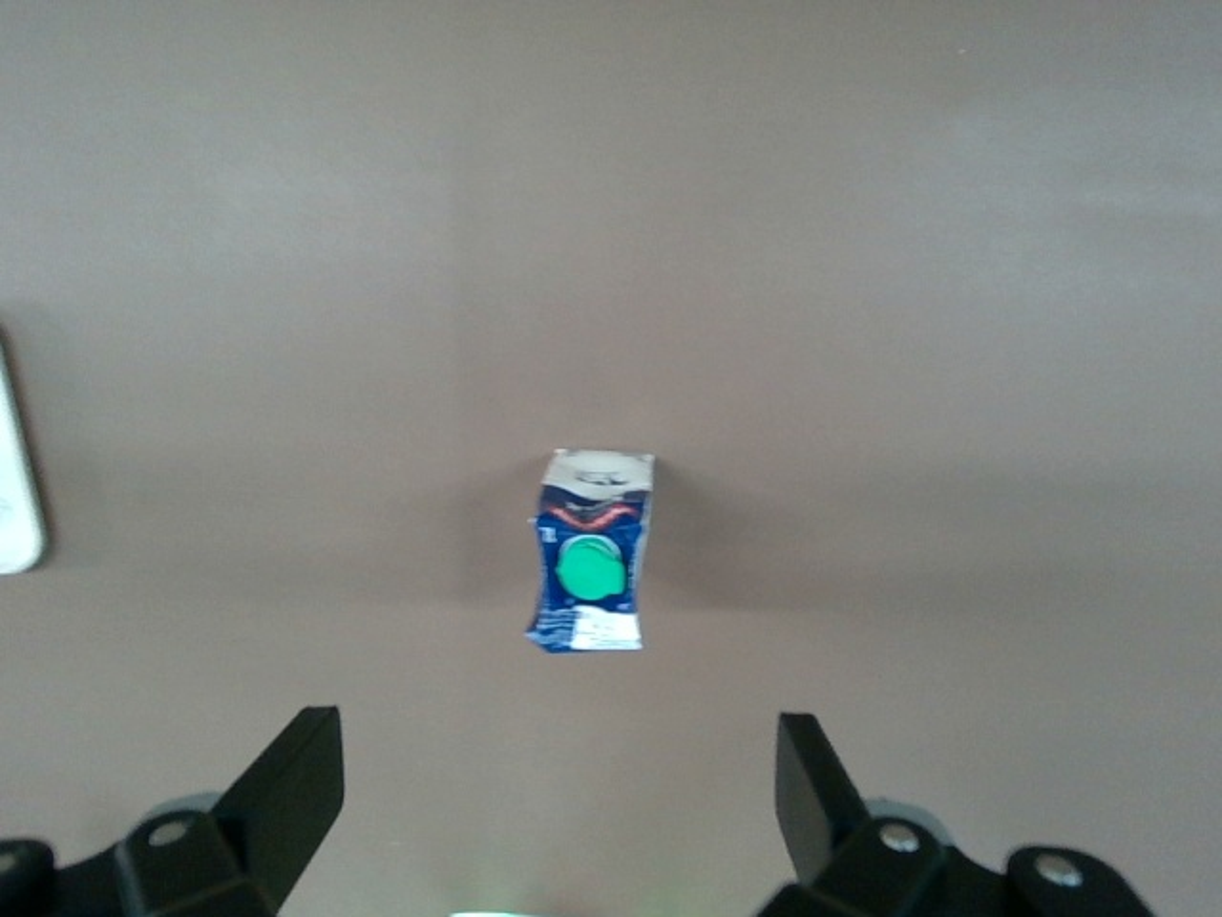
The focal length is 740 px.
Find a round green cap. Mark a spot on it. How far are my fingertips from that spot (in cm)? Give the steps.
Where the fingertips would meet: pixel (567, 730), depth ≈ 16.4 cm
Round green cap: pixel (592, 572), depth ≈ 41.5 cm
Forward = object depth - fingertip depth = 41.5 - 16.4 = 25.1 cm
Right of the fingertips ≈ -0.2 cm
Down from the fingertips ≈ 0.2 cm
Distance = √(forward² + right² + down²) = √(25.1² + (-0.2)² + 0.2²) = 25.1 cm
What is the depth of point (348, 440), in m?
0.583
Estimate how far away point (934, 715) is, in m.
0.617
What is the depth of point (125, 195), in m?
0.547
